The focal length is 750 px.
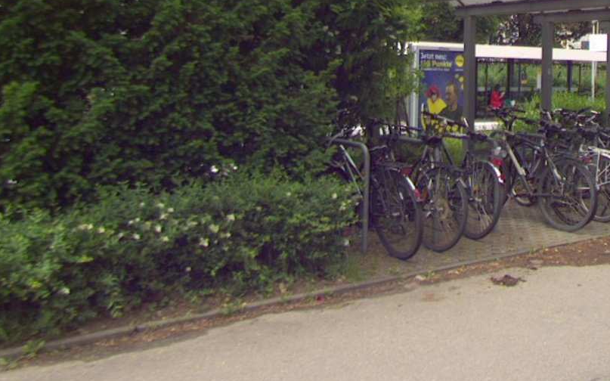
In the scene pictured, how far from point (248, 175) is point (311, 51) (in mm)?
2133

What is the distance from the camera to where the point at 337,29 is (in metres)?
6.86

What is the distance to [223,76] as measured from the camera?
559cm

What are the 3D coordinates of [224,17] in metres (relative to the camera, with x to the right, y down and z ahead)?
(-0.54, -1.13, 5.07)

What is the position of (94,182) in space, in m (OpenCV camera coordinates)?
(-1.30, -0.07, 4.97)

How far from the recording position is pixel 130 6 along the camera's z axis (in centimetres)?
481

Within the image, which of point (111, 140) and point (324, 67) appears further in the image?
point (324, 67)

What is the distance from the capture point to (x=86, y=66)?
15.9 feet

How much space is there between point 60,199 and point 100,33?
3.35 ft

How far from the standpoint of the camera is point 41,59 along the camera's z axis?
15.4ft

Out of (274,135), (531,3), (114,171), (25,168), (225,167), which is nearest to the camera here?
(25,168)

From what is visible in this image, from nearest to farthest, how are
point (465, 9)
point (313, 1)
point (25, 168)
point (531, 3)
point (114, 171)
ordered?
1. point (25, 168)
2. point (114, 171)
3. point (313, 1)
4. point (531, 3)
5. point (465, 9)

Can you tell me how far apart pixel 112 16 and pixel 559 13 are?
6651 millimetres

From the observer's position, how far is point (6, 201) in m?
4.71

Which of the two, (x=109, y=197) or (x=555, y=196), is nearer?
(x=109, y=197)

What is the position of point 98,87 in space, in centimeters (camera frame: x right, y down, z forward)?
(-125, -62, 474)

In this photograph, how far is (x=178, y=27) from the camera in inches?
198

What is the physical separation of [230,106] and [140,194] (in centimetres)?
130

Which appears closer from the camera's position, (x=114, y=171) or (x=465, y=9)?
(x=114, y=171)

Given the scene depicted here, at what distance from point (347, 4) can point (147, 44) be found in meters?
2.42

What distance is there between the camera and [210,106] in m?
5.28

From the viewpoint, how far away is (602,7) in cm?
894

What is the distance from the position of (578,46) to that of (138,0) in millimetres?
26696
